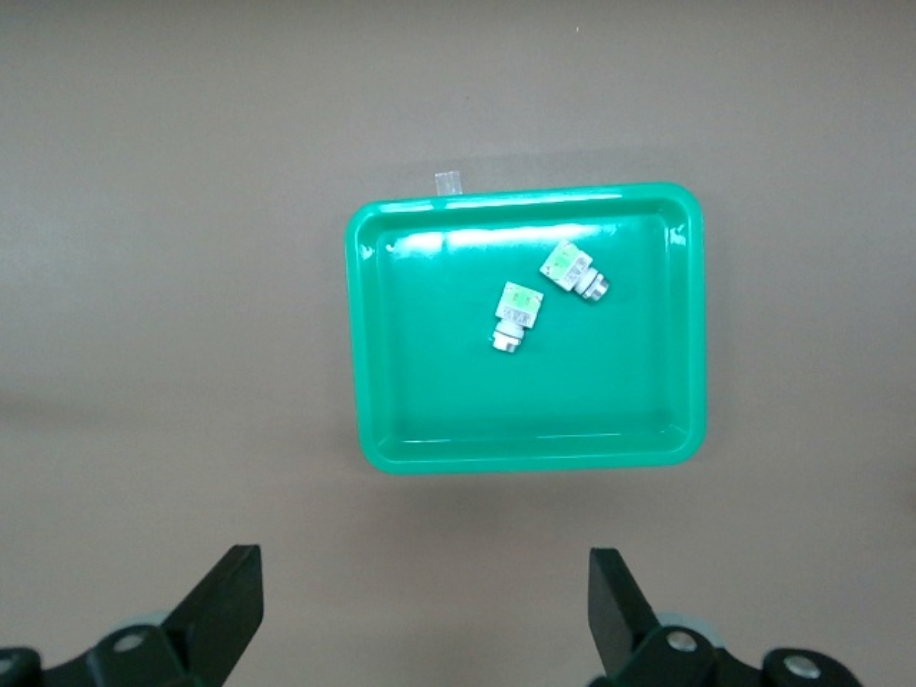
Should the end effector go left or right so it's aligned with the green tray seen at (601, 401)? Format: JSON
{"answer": "right"}
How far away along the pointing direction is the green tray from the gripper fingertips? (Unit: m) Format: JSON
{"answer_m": 0.394}
